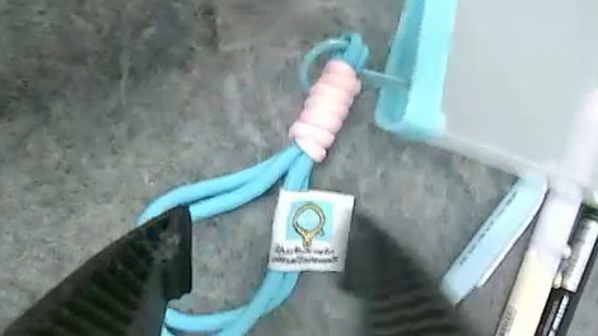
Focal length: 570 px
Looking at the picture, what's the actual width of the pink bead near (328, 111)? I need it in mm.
15 mm
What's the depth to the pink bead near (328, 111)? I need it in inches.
8.1 in
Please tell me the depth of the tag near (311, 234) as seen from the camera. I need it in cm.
20.8 cm
